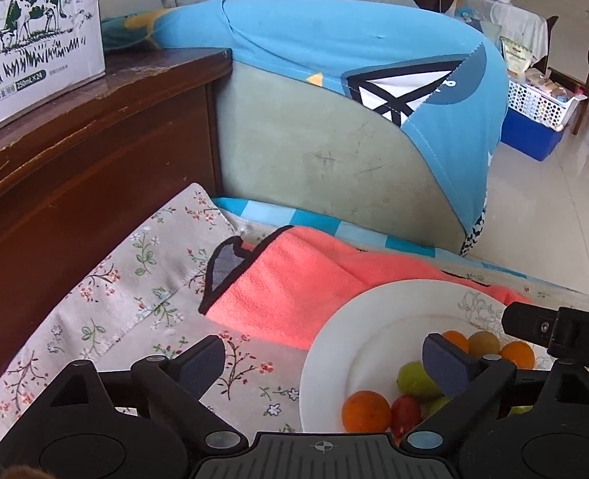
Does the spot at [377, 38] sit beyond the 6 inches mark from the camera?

Yes.

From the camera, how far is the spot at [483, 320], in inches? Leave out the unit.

9.7

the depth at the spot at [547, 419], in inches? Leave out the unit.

2.0

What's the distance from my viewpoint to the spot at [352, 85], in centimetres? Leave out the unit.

30.1

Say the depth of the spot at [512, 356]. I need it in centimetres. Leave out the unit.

20.2

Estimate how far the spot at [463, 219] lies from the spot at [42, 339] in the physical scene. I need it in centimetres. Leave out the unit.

40.8

